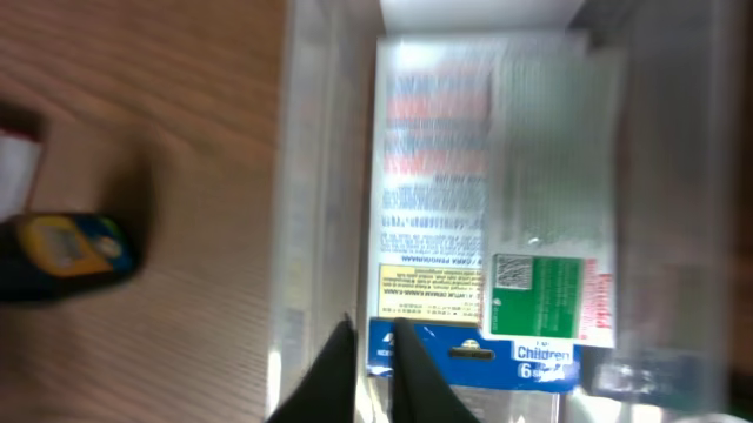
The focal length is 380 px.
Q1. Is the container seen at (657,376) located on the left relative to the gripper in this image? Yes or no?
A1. no

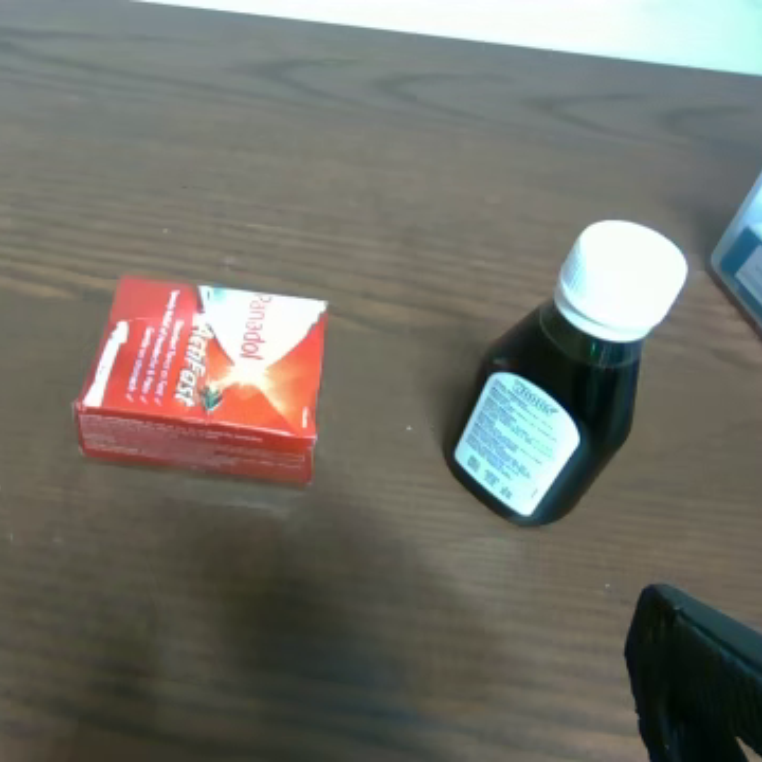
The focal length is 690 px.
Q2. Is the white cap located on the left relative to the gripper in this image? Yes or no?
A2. no

